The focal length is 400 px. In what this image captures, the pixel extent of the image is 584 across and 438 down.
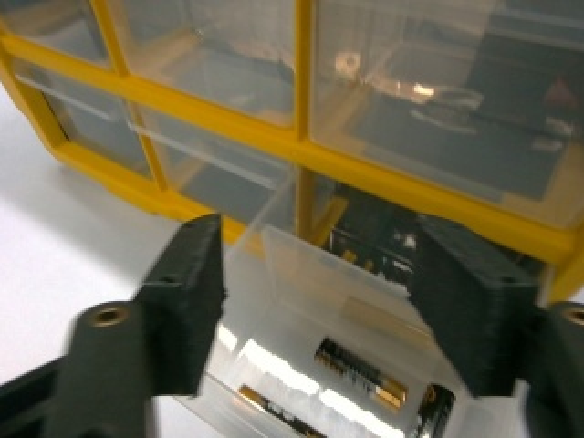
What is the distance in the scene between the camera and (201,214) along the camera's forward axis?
0.284m

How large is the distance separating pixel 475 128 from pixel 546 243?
0.051 meters

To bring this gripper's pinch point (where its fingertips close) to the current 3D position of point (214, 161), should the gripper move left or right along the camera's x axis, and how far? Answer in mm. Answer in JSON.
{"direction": "left", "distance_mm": 49}

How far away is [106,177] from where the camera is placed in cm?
31.3

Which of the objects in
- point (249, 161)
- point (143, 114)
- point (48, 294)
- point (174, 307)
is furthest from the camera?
point (48, 294)

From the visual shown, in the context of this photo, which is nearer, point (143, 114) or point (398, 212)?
point (398, 212)

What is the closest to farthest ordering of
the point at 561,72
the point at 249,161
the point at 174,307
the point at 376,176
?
1. the point at 174,307
2. the point at 561,72
3. the point at 376,176
4. the point at 249,161

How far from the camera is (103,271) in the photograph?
0.926 feet

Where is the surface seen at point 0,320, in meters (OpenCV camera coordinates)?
(-0.195, 0.068, 0.258)

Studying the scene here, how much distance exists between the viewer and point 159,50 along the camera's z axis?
0.202m

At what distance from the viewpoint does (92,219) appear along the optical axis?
1.032ft

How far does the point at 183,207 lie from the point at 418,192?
0.181 m

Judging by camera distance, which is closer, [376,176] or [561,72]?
[561,72]

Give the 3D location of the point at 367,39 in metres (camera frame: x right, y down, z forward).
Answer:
(0.026, -0.063, 0.138)

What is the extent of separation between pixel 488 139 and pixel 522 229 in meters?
0.039

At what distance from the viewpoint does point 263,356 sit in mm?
239

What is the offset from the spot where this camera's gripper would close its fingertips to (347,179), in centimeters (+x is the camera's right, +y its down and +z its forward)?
(1.9, -2.6, 6.8)

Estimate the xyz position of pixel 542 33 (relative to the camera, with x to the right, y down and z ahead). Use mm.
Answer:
(65, -48, 103)

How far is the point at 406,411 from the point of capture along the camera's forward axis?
0.713 feet

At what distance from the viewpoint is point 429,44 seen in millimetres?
129

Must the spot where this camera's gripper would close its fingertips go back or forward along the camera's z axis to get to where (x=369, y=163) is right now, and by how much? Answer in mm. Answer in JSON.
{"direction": "forward", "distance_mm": 62}

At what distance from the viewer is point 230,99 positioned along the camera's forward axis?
0.197 m

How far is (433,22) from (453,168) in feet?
0.180

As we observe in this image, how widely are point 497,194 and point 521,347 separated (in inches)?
3.49

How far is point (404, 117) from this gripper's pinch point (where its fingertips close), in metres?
0.071

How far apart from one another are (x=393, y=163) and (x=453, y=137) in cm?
2.8

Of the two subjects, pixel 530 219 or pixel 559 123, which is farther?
pixel 530 219
